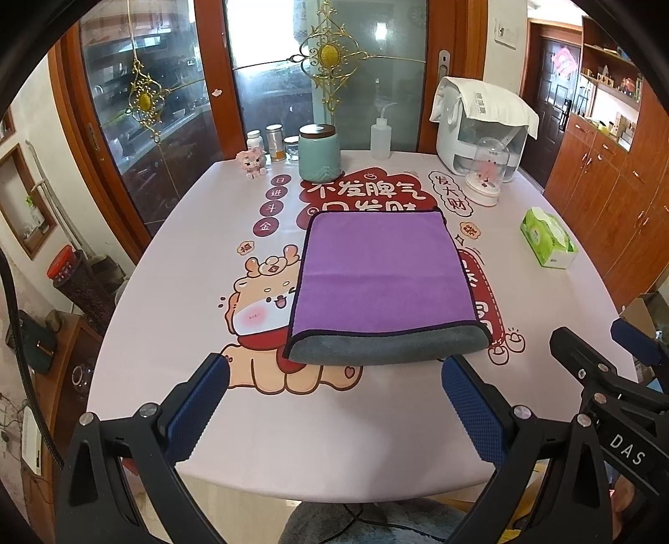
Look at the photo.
(1) What's the camera's distance to the point at (235, 240)? Don't use digits.
Solution: Five hundred millimetres.
(2) What depth would a depth sensor at the camera report for the point at (514, 126)? Don't use digits.
Solution: Four hundred sixty-five millimetres.
(3) The point at (127, 177) and the point at (464, 453): which one is nearer to the camera?
Solution: The point at (464, 453).
(4) Could you estimate how far the point at (351, 464) is from the camera? Don't use digits.
Solution: Two hundred fifty-one millimetres.
(5) the camera and the point at (218, 446) more than 190 millimetres apart?
Solution: Yep.
(6) What depth would a depth sensor at the camera report for the point at (225, 457)? Don't use digits.
Solution: Two hundred fifty-three millimetres.
